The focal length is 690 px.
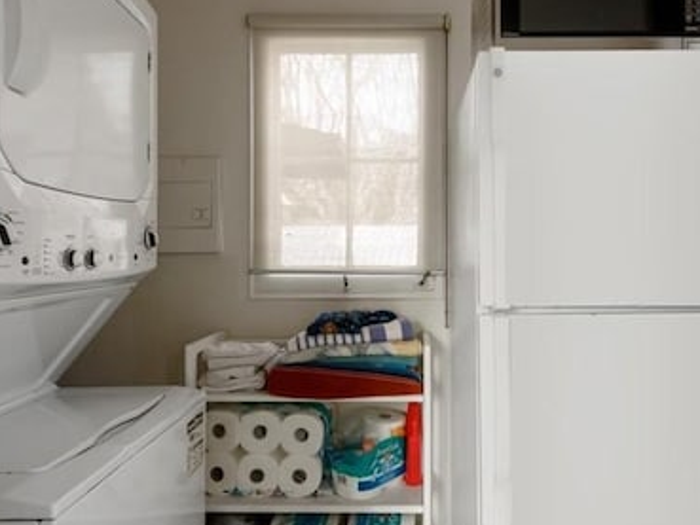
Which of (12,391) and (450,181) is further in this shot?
(450,181)

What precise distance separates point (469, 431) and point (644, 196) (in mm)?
616

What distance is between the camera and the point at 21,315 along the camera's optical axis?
1311 mm

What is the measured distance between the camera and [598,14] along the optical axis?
59.4 inches

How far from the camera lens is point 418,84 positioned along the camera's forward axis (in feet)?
7.68

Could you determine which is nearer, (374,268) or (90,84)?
(90,84)

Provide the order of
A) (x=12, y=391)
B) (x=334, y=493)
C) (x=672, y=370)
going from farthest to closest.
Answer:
1. (x=334, y=493)
2. (x=12, y=391)
3. (x=672, y=370)

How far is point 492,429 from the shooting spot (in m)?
1.27

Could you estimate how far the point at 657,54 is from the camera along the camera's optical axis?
121cm

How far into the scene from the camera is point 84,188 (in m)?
1.36

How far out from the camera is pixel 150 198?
1.74m

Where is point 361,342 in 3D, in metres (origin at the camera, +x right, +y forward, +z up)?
(0.04, 2.07, -0.24)

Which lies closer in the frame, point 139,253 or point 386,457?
point 139,253

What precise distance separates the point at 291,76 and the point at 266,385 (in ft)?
3.41

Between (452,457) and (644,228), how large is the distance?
3.75 feet

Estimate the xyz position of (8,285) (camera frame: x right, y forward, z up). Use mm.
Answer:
(-523, 1116, -34)

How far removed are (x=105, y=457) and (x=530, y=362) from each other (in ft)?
2.56

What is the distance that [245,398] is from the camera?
80.1 inches

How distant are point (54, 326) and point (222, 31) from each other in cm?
129

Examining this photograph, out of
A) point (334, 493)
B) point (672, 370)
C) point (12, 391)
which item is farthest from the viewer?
point (334, 493)

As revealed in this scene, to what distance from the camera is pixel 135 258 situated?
1632mm

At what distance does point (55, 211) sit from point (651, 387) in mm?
1116

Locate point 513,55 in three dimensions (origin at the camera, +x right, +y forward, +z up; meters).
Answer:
(0.30, 1.23, 0.38)
